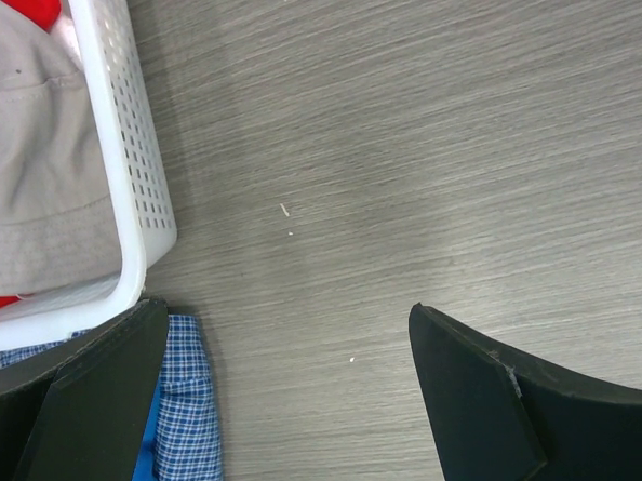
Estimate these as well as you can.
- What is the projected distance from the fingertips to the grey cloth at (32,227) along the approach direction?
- 11 cm
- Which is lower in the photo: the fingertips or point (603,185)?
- the fingertips
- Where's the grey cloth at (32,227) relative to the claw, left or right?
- left
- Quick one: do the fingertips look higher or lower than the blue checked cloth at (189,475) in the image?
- higher
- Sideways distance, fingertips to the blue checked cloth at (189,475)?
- left by 8 cm
